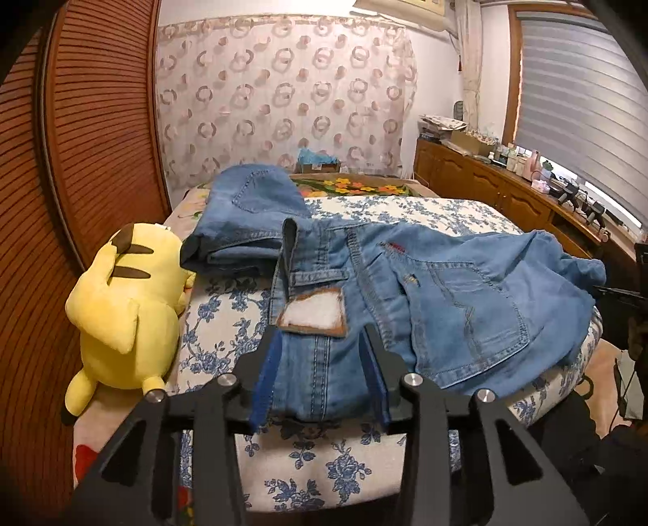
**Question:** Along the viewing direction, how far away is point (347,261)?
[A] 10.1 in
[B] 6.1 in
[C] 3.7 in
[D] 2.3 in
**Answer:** [A]

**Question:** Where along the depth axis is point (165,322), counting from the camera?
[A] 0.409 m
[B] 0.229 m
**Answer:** [A]

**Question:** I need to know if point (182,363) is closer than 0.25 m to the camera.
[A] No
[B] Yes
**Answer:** [B]

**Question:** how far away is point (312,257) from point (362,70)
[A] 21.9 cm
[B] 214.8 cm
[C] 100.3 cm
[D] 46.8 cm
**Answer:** [B]

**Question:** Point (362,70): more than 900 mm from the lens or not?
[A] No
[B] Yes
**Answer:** [B]

